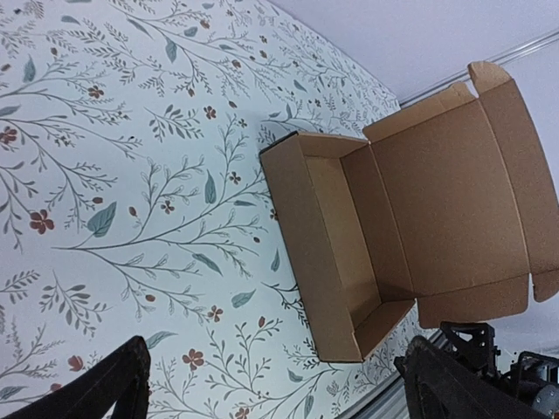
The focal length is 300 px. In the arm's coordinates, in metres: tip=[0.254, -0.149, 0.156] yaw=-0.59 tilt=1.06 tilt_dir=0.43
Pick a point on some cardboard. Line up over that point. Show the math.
Cardboard: pixel (435, 211)
Going straight down, the gripper lands at: (136, 331)
Error right in the image ≈ 0.310 m
Error up in the image ≈ 0.146 m
Image right, in the arm's axes = (cos(yaw), sin(yaw)) = (cos(-0.59), sin(-0.59)) = (0.831, -0.556)
Image up, in the arm's axes = (-sin(yaw), cos(yaw)) = (0.556, 0.831)
Move = error right × image right + error up × image up = 0.310 × (0.831, -0.556) + 0.146 × (0.556, 0.831) = (0.339, -0.051) m
Target = tip + move = (0.254, -0.149) + (0.339, -0.051) = (0.593, -0.200) m
Length of the move = √(0.339² + (-0.051)²) = 0.343 m
Lined up before the move (within 0.02 m)? 0.343 ≥ 0.02, so no
